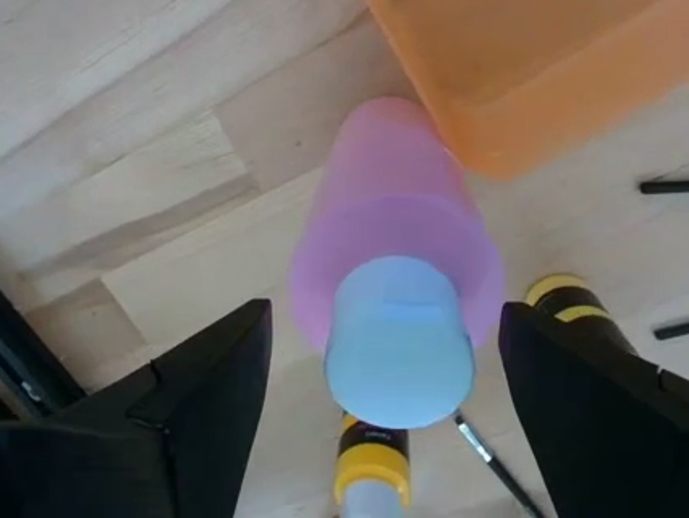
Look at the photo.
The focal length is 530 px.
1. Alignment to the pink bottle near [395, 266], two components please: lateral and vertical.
Right 0.2 centimetres / up 1.4 centimetres
